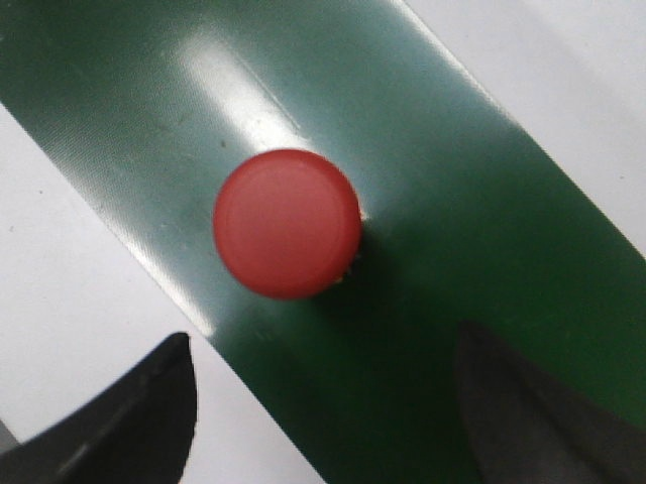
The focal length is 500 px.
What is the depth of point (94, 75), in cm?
20.7
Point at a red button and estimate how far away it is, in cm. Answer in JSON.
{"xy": [286, 214], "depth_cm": 10.5}
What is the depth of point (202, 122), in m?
0.203
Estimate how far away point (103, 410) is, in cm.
8.1
